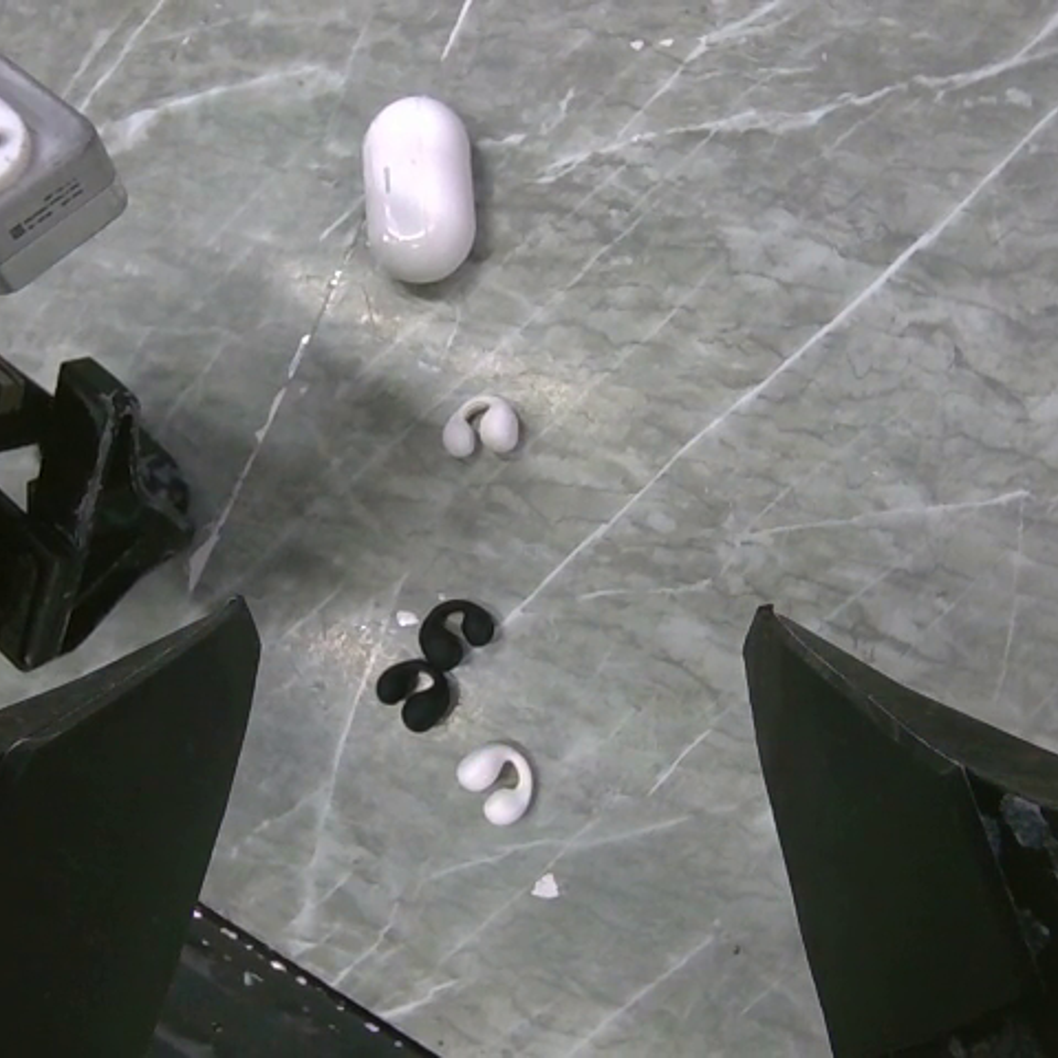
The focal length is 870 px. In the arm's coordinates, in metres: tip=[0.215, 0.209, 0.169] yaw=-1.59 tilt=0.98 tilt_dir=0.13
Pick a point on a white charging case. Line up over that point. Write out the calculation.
White charging case: pixel (415, 188)
Going straight down, the gripper lands at: (617, 616)
Error right in the image ≈ -0.067 m
Error up in the image ≈ 0.152 m
Image right, in the arm's axes = (cos(yaw), sin(yaw)) = (cos(-1.59), sin(-1.59)) = (-0.019, -1.000)
Image up, in the arm's axes = (-sin(yaw), cos(yaw)) = (1.000, -0.019)
Move = error right × image right + error up × image up = -0.067 × (-0.019, -1.000) + 0.152 × (1.000, -0.019) = (0.153, 0.064) m
Goal = tip + move = (0.215, 0.209) + (0.153, 0.064) = (0.368, 0.273) m
Length of the move = √(0.153² + 0.064²) = 0.166 m
Lined up before the move (within 0.02 m)? 0.166 ≥ 0.02, so no
